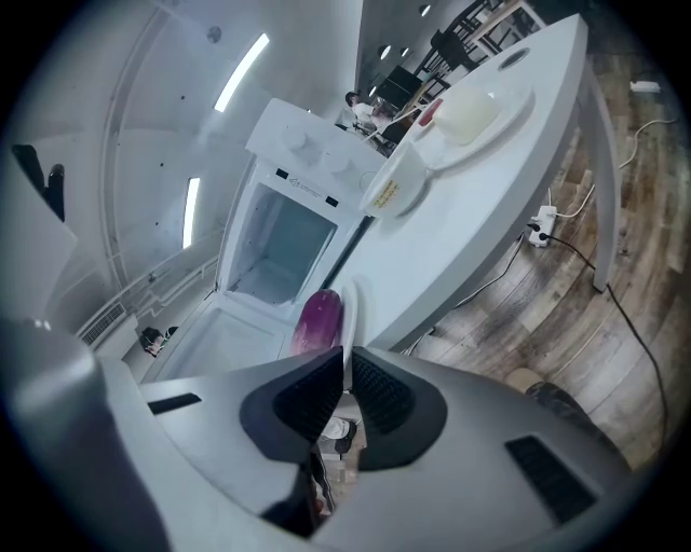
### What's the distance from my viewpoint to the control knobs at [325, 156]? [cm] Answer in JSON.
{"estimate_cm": 21.2}

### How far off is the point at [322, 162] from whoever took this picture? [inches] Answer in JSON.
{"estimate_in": 8.6}

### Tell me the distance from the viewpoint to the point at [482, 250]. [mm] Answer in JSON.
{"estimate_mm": 84}

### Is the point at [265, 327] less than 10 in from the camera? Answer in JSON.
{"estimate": false}

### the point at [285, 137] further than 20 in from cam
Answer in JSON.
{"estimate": false}

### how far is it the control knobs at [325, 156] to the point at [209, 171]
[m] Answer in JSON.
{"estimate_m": 4.458}

